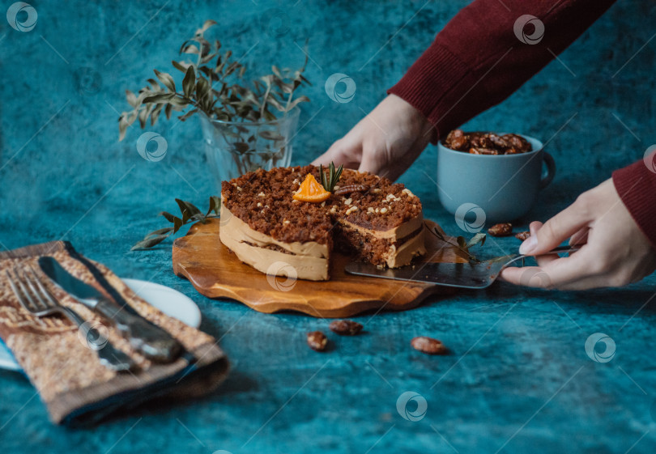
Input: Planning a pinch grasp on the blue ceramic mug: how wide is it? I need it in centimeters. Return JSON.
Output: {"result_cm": 12.0}
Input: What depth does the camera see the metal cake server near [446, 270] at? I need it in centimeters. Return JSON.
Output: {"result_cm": 87.4}
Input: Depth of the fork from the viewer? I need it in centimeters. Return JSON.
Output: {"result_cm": 77.7}
